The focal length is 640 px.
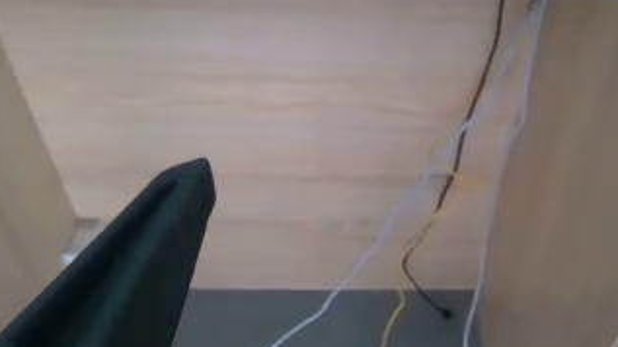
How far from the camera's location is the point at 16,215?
100.3cm

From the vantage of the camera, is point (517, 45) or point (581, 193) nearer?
point (581, 193)

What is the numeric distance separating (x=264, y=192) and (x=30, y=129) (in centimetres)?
35.9

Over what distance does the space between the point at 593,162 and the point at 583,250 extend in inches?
3.88

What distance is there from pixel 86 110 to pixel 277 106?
0.933ft

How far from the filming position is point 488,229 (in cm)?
114.0

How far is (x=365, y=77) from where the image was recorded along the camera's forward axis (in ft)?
3.12

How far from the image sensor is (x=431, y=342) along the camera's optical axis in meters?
1.20

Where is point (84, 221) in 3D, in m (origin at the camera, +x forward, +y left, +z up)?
(1.197, 0.381, -0.085)

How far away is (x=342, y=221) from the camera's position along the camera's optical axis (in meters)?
1.16

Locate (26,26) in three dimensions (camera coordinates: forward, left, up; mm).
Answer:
(946, 371, 196)

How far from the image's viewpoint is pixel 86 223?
119.4cm

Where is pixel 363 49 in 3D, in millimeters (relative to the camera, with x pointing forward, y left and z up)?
(919, -81, 174)

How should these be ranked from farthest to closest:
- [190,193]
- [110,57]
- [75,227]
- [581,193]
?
[75,227] → [110,57] → [581,193] → [190,193]

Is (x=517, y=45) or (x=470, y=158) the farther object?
(x=470, y=158)

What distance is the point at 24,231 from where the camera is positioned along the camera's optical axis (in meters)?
1.03

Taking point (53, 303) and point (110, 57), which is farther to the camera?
point (110, 57)

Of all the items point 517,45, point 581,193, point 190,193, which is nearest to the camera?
point 190,193

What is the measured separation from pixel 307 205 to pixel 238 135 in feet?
0.60

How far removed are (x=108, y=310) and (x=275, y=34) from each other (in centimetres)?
84.9

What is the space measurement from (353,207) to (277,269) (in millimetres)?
234

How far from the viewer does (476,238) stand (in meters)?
1.17

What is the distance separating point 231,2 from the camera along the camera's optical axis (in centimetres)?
89.1
